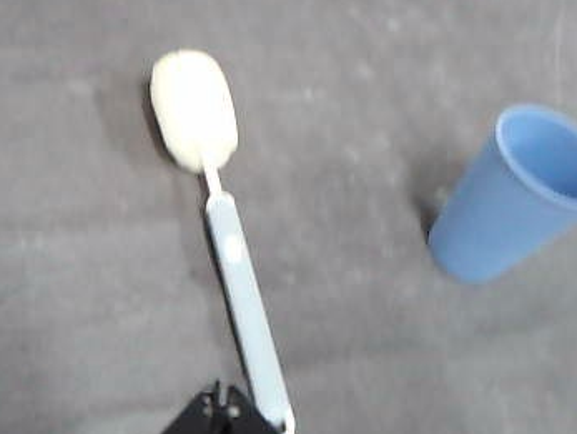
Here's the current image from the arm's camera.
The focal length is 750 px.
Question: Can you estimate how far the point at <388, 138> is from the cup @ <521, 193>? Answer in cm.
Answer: 16.3

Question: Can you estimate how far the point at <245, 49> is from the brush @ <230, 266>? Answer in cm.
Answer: 22.6

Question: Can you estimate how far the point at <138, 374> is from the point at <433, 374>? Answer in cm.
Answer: 19.0

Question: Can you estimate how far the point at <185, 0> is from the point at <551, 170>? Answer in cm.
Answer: 31.7

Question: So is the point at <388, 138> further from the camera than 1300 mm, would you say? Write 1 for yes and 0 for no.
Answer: 0

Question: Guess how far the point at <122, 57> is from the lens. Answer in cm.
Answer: 56.1

